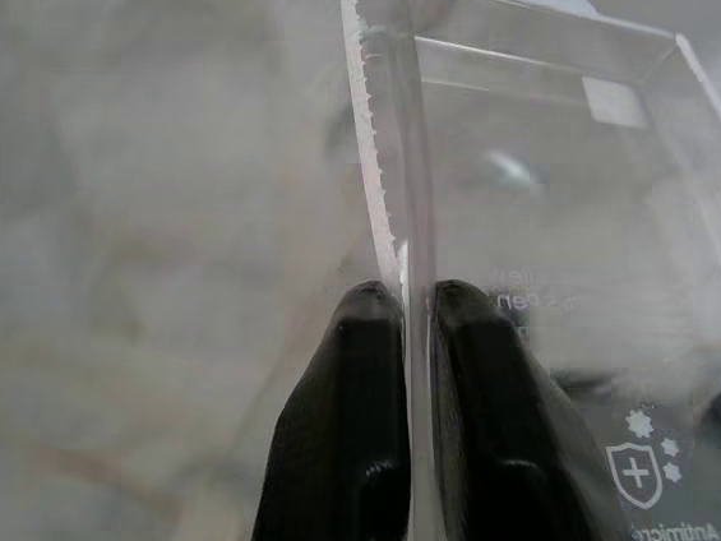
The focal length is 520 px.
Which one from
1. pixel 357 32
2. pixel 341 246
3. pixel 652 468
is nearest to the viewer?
pixel 652 468

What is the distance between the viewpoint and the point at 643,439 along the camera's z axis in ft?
0.326

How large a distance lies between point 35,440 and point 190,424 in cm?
28.5

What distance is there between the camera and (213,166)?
2.792 feet

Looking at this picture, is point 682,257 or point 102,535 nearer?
point 682,257

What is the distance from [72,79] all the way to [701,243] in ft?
3.295

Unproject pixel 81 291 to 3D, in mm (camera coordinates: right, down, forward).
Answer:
(-476, 36, 886)

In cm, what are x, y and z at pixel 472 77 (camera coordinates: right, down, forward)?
(3.2, -5.6, 14.8)

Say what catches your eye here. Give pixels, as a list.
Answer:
- clear plastic package (532, 214)

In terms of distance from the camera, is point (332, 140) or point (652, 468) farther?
point (332, 140)

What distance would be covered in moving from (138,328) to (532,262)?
864 millimetres

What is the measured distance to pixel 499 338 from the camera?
7.1 centimetres

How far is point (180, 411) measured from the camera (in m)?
0.860

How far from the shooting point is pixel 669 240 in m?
0.137

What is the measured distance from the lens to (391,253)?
10.1cm

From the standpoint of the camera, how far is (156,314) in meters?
0.867

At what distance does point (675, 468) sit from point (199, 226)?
2.724 feet

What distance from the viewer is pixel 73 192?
0.888 metres
